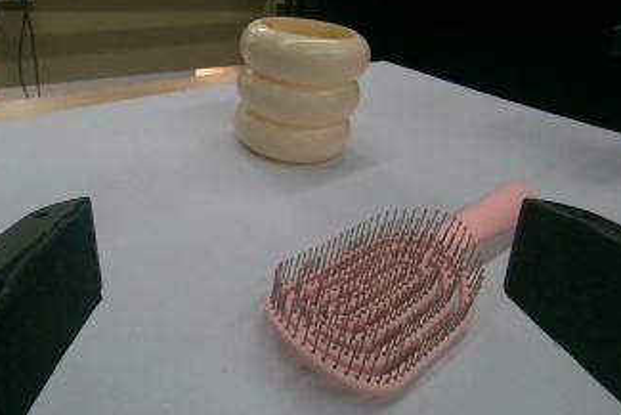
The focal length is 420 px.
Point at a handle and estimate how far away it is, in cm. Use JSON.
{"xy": [490, 217], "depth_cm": 26.3}
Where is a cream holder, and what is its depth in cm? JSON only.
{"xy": [306, 56], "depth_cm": 29.5}
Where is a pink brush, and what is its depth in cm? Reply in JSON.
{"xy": [369, 303], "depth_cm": 20.3}
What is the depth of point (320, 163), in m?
0.35
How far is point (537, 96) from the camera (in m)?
1.06
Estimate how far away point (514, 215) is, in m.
0.27
